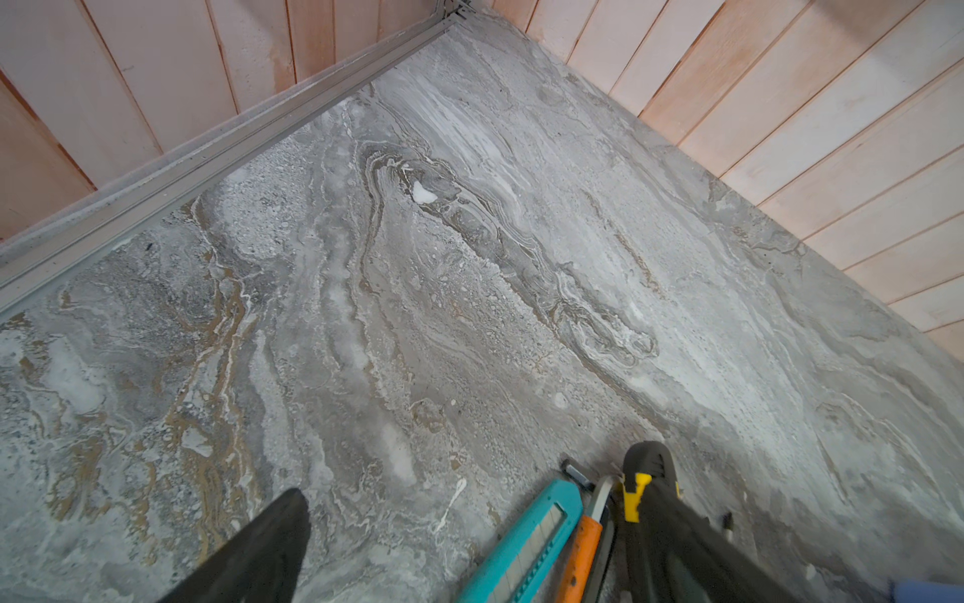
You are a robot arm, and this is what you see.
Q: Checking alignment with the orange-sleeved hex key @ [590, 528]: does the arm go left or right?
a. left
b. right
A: b
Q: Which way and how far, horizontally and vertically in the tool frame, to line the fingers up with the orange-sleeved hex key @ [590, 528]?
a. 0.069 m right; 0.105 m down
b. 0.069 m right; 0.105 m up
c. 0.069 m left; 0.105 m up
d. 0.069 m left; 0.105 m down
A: a
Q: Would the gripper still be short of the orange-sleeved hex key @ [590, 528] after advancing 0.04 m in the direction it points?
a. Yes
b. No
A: a
